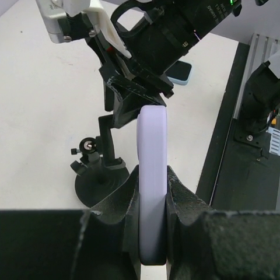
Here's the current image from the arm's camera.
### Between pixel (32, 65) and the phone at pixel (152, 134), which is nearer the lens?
the phone at pixel (152, 134)

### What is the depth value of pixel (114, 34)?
around 20.4 cm

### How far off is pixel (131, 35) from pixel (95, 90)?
around 36.7 cm

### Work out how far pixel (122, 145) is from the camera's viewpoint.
around 51.8 cm

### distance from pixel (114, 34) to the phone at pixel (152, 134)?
around 13.8 cm

